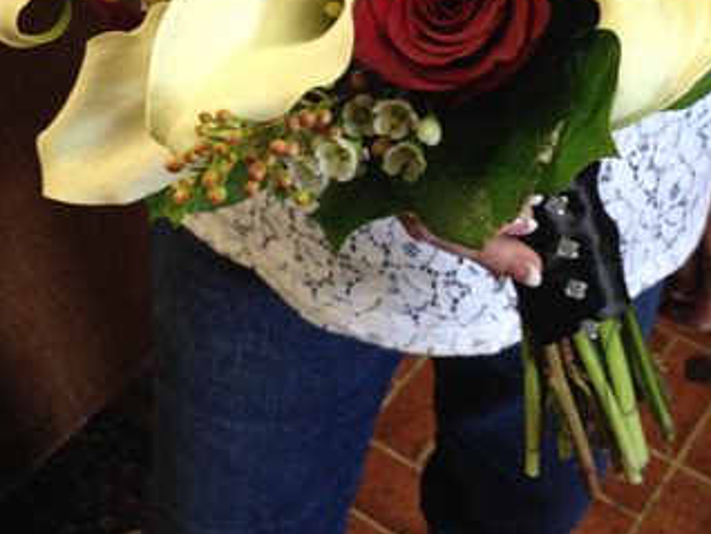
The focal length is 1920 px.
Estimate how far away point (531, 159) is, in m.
0.65
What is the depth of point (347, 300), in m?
0.84
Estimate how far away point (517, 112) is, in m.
0.65
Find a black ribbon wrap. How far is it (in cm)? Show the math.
Position in the image: (573, 264)
Endpoints: (564, 338), (586, 168)
Apparent size = sqrt((586 - 564)^2 + (338 - 168)^2) = 171 px
Physical size ≈ 6.7 cm
Depth = focal length * physical size / apparent size = 1920 * 6.7 / 171 = 75.2 cm
